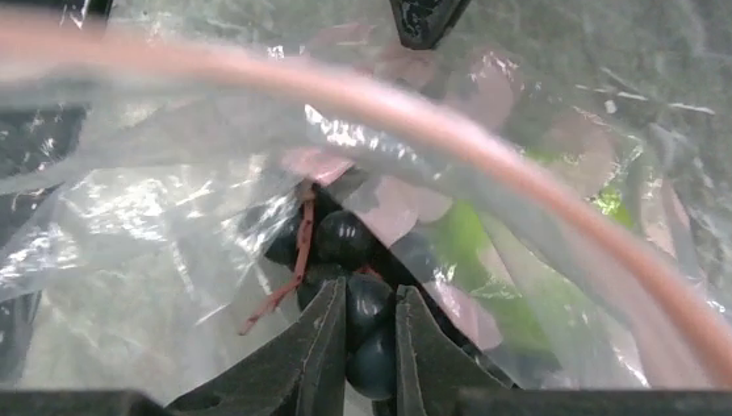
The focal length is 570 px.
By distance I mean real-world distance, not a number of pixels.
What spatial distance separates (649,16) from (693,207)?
0.111m

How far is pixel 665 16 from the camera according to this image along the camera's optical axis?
317mm

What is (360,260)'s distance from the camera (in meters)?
0.184

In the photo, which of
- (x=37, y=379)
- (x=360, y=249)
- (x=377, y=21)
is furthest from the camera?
(x=377, y=21)

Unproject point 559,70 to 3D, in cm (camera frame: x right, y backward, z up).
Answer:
(10.3, -29.9, 7.3)

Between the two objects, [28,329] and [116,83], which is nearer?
[28,329]

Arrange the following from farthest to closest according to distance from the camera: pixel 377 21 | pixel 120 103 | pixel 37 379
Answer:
pixel 377 21 > pixel 120 103 > pixel 37 379

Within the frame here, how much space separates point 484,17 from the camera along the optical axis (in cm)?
30.2

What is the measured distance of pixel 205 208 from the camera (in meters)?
0.254

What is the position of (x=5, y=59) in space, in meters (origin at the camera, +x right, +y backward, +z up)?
(-0.161, -0.264, 0.066)

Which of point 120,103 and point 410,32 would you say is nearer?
point 410,32

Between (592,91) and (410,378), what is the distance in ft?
0.845

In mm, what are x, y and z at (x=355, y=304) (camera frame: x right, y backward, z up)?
(-3, -150, -25)

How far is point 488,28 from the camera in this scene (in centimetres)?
30.0

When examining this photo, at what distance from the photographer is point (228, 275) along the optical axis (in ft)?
0.821

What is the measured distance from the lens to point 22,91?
26.3cm

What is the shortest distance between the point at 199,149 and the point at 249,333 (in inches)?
3.35

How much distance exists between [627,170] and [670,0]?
0.361 feet

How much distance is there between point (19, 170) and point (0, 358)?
79 millimetres

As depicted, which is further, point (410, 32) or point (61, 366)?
point (61, 366)

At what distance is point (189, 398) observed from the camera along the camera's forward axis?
7.8 cm

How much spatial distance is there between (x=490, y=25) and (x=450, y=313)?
0.583 ft

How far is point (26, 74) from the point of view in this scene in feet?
0.869
